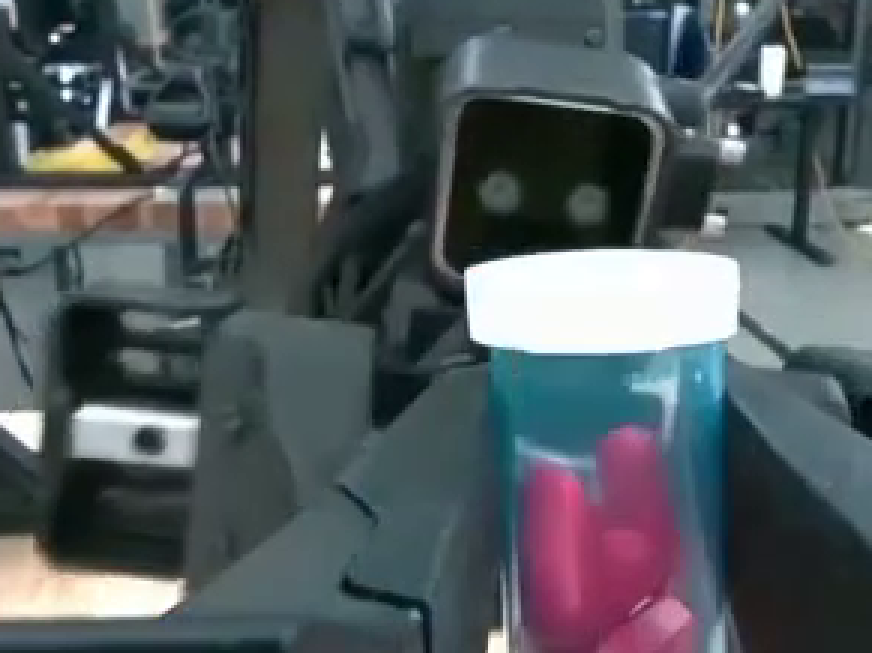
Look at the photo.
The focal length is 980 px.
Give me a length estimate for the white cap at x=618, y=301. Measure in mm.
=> about 26 millimetres
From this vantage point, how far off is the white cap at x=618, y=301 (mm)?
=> about 90 millimetres
